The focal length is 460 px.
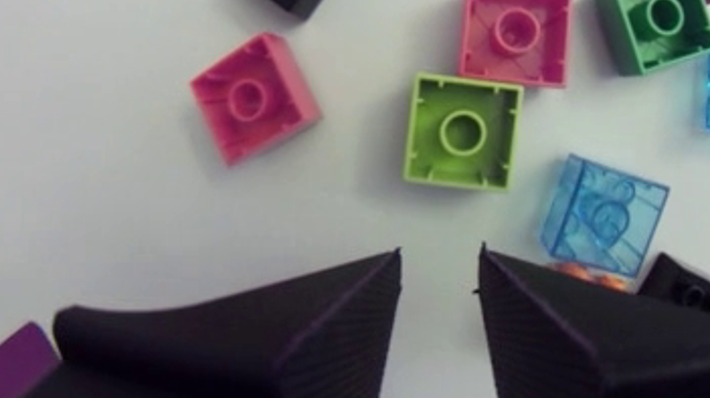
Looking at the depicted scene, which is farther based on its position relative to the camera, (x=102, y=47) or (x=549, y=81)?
(x=102, y=47)

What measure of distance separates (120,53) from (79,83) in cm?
2.9

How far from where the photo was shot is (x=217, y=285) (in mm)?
182

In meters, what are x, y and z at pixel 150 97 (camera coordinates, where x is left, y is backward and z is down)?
(0.085, -0.172, -0.038)

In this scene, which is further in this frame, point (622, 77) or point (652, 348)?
point (622, 77)

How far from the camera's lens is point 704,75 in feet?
0.410

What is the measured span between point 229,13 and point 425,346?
0.474ft

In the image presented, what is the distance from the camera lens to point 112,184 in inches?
7.27

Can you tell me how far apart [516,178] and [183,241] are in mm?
132

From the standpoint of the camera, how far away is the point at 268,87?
141 mm

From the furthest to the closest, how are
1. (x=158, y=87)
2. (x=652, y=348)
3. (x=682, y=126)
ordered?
(x=158, y=87)
(x=682, y=126)
(x=652, y=348)

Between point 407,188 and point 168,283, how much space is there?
11.3 centimetres

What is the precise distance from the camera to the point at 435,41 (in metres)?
0.144

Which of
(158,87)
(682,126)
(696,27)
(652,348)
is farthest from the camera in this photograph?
(158,87)

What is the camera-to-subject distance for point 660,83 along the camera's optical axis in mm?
130

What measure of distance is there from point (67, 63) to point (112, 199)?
2.63 inches

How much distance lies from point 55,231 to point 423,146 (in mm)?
191

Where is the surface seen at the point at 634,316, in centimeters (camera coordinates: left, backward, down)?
(-4.2, -6.0, 1.9)

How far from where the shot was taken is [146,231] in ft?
0.606

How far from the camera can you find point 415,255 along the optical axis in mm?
161

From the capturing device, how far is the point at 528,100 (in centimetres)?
14.1

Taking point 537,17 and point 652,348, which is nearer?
point 652,348

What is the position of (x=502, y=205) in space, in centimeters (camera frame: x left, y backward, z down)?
(-5.0, -15.1, 0.3)
